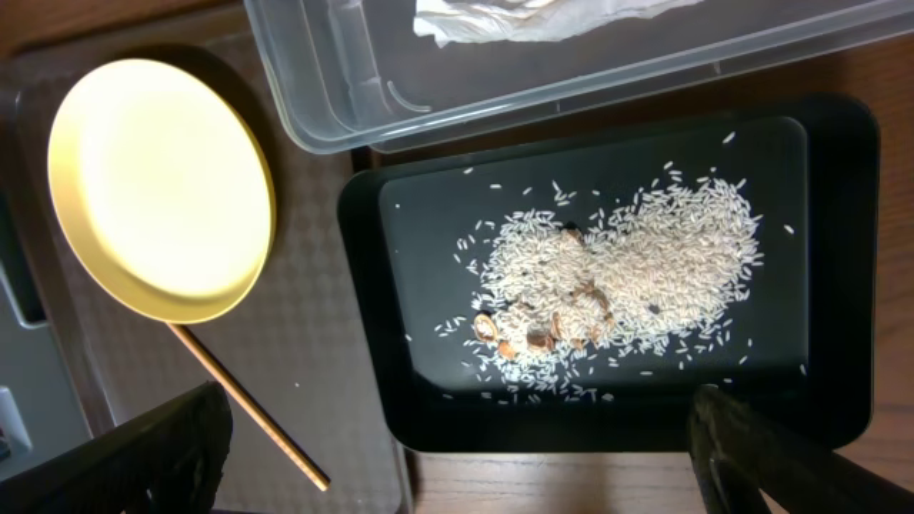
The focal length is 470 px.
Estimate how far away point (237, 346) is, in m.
0.365
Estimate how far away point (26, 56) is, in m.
0.341
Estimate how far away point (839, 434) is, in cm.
24.6
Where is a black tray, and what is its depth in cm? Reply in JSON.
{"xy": [804, 149], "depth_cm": 24.6}
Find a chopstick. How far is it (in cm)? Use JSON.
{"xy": [290, 449], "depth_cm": 37.7}
